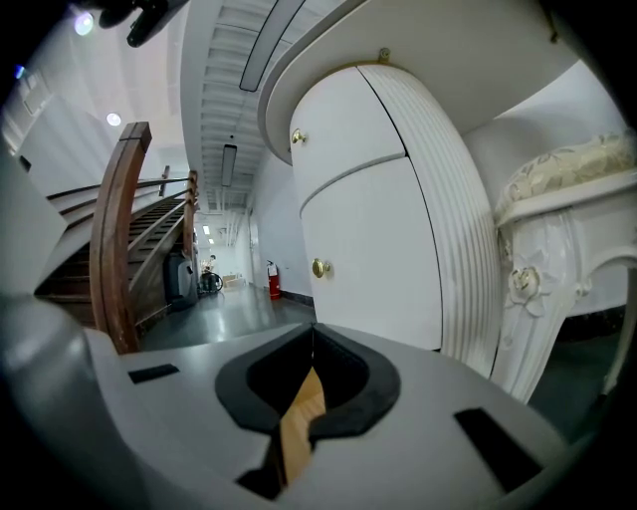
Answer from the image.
Input: What's the spatial distance between the spot at column 427, row 180 and the spot at column 412, row 237?
A: 3.5 centimeters
B: 6.7 centimeters
Output: B
Input: Quick one: depth of the spot at column 377, row 150?
A: 8.3 centimeters
B: 4.6 centimeters
C: 2.5 centimeters
D: 15.2 centimeters
Output: D
Input: hey which is further back, the spot at column 412, row 237 or the spot at column 352, row 321
A: the spot at column 352, row 321
B: the spot at column 412, row 237
Output: A
Input: Which of the spot at column 271, row 300 and the spot at column 315, row 148 is at the front, depth-wise?
A: the spot at column 315, row 148
B: the spot at column 271, row 300
Output: A
Input: What's the as-the-crow-flies distance from the spot at column 315, row 148 to the spot at column 352, row 321?
A: 38.9 centimeters
B: 17.3 centimeters
C: 25.9 centimeters
D: 11.5 centimeters
Output: C
Input: For the log: distance between the spot at column 271, row 300 and the spot at column 377, row 150?
A: 391.8 centimeters
B: 44.0 centimeters
C: 189.1 centimeters
D: 91.2 centimeters
Output: C
Input: Under 6.4 centimeters from the camera, the spot at column 427, row 180?
A: Yes
B: No
Output: B
